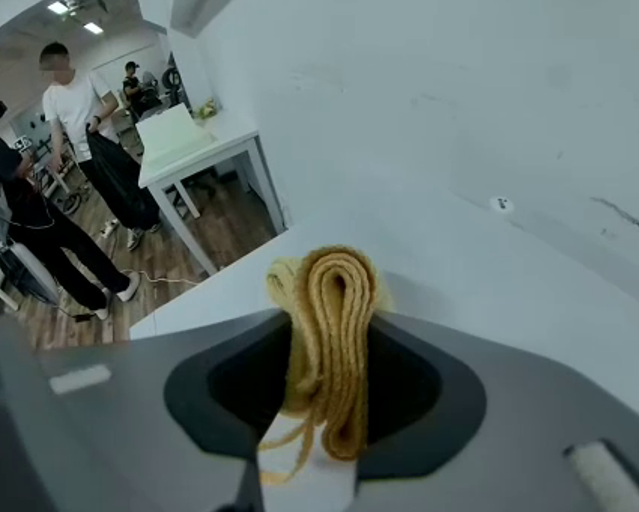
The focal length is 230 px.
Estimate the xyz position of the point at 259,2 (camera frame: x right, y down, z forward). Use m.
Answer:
(-0.187, -0.695, 0.382)

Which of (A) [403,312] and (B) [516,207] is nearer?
(A) [403,312]

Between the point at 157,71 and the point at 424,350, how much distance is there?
19.600 feet

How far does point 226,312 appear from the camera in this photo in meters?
0.158

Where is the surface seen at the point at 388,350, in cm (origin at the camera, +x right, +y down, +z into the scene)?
(2.5, 3.5, 8.2)

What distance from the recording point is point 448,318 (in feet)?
0.416

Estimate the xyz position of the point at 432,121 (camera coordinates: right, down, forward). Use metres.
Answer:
(0.168, -0.192, 0.272)

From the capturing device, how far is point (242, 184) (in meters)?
1.961

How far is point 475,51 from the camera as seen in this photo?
16.1cm

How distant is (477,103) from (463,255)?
0.705ft

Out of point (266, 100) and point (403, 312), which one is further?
point (266, 100)

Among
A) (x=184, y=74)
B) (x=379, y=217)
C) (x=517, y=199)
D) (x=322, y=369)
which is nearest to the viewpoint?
(x=322, y=369)

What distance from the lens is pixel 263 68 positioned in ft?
1.918

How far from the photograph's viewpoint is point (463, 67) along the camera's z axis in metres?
0.184

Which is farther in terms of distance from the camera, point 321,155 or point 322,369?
point 321,155

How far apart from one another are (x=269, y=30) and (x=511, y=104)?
64.5cm

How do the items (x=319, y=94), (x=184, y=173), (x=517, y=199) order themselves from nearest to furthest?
1. (x=517, y=199)
2. (x=319, y=94)
3. (x=184, y=173)

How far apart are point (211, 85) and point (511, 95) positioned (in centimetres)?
196.3

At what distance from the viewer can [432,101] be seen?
0.251 meters

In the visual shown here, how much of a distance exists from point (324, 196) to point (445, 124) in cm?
51.2

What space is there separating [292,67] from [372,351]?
0.649m

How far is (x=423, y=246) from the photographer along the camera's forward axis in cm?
16.1

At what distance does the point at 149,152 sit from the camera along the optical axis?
965 millimetres
